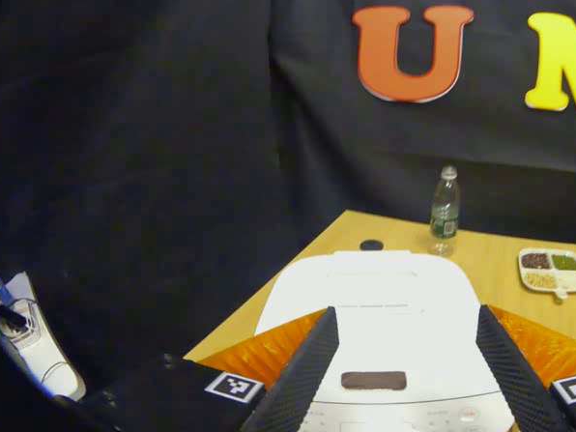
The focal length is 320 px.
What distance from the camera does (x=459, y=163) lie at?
0.65m

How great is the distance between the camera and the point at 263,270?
1008 mm

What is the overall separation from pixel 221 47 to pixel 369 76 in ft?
1.35

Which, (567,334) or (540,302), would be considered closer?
(567,334)

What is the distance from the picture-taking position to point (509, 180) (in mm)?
592

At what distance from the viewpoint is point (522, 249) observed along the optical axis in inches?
19.79

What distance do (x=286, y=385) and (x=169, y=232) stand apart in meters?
0.76

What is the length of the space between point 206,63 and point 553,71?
33.41 inches

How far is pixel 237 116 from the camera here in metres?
0.80

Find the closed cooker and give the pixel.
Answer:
(381, 331)

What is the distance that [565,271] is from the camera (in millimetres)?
400

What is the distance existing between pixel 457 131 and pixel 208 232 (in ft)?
2.38

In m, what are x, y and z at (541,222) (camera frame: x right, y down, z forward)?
(0.631, 0.039, 0.588)

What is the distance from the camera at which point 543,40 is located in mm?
396

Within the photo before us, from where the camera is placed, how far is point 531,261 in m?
0.46

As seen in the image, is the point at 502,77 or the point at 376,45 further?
the point at 376,45

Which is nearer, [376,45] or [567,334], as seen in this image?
[567,334]

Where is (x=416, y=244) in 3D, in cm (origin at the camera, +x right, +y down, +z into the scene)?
(28.1, 7.8, 64.3)
